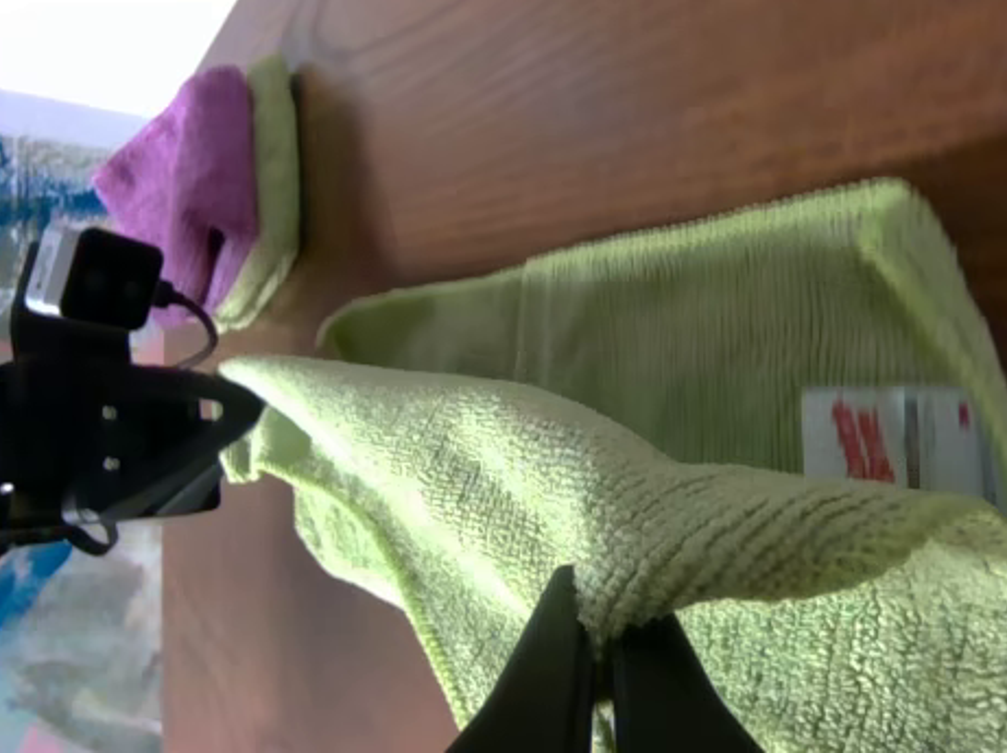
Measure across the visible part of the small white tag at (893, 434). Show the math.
True size ≈ 3.3 cm
Edge pixels: (803, 419), (993, 451)
Size in the image = sqrt((993 - 803)^2 + (451 - 419)^2) = 193 px
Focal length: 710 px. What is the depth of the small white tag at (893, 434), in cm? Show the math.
Depth = focal length * true size / size in the image = 710 * 3.3 / 193 = 12.1 cm
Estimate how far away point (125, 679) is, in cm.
109.4
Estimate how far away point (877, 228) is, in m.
0.126
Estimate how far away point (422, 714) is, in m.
0.287
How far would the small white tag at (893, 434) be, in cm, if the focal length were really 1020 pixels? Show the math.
Depth = focal length * true size / size in the image = 1020 * 3.3 / 193 = 17.4 cm
